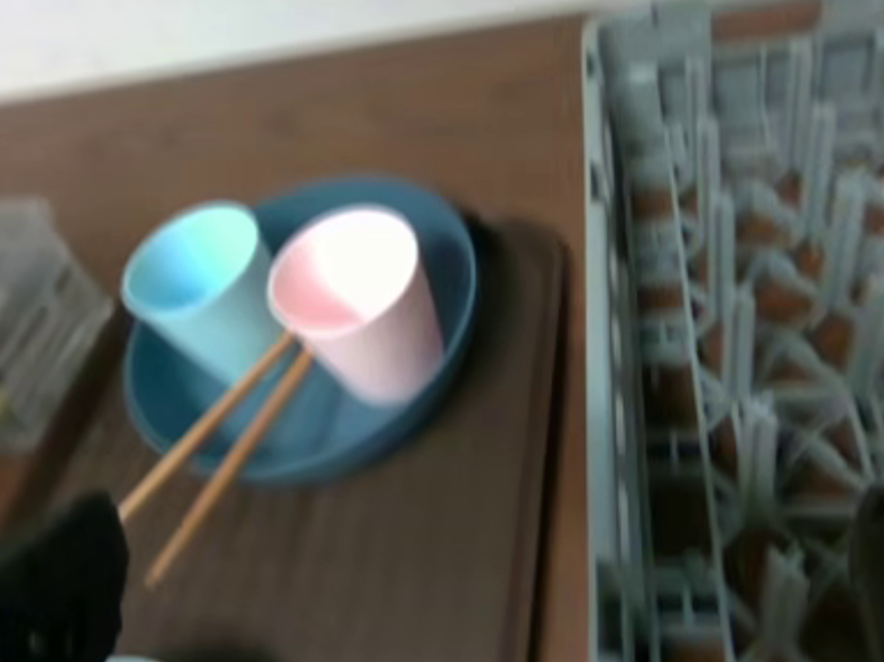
Q: If the image were flipped horizontally, which would be further left, the pinkish-white cup @ column 347, row 282 or the light blue cup @ column 197, row 247?
A: the pinkish-white cup
Q: With only leftward moves allowed in the camera's view, which of the light blue cup @ column 197, row 247 or the pinkish-white cup @ column 347, row 282 should be moved to close the gap between them?
A: the pinkish-white cup
